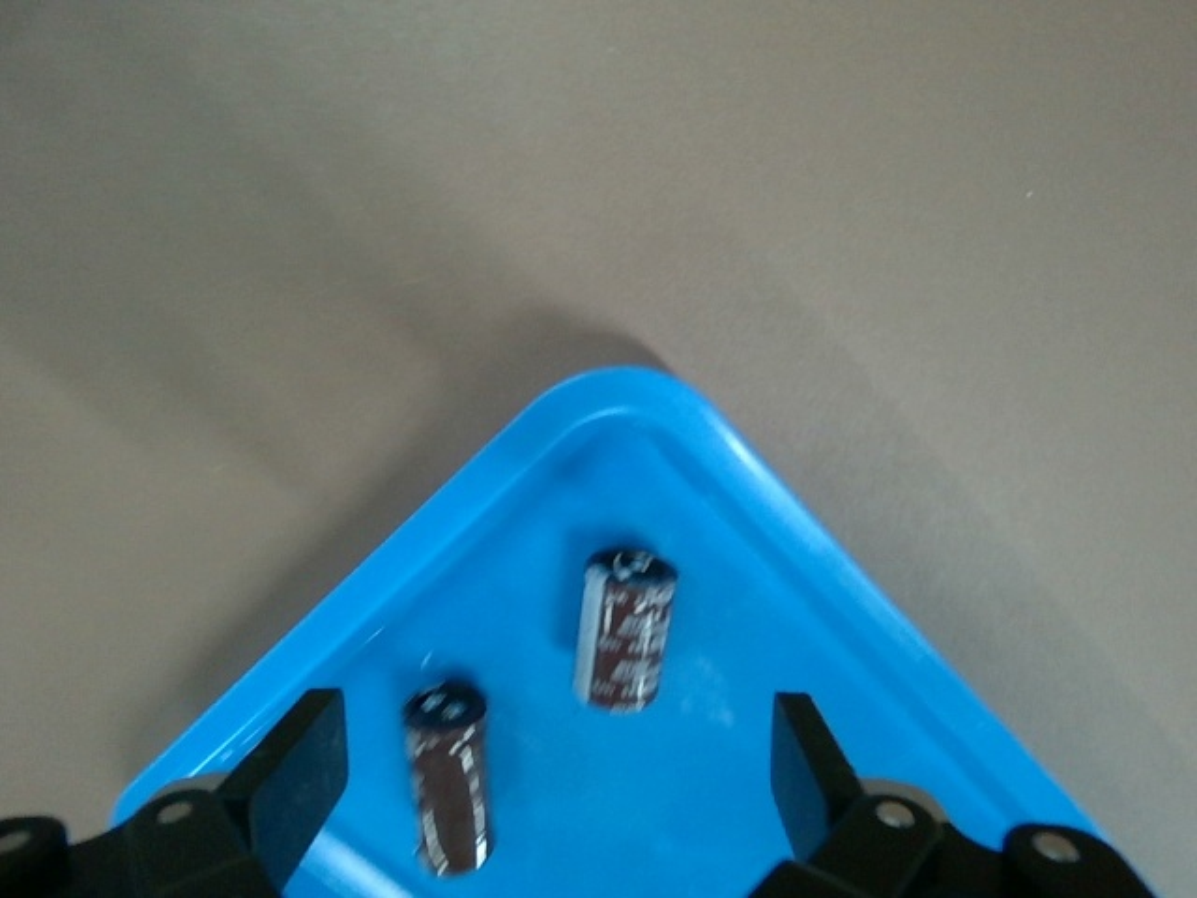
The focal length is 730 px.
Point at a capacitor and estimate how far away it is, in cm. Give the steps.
Location: (629, 580)
Endpoints: (611, 711), (635, 548)
Size in pixels = sqrt((635 - 611)^2 + (711 - 548)^2) = 165 px
True size: about 5.4 cm
Depth = focal length * true size / size in pixels = 730 * 5.4 / 165 = 23.9 cm
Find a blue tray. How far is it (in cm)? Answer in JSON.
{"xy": [649, 803], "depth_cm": 28.4}
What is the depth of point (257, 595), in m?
0.255
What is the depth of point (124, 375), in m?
0.232
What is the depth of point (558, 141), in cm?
21.5
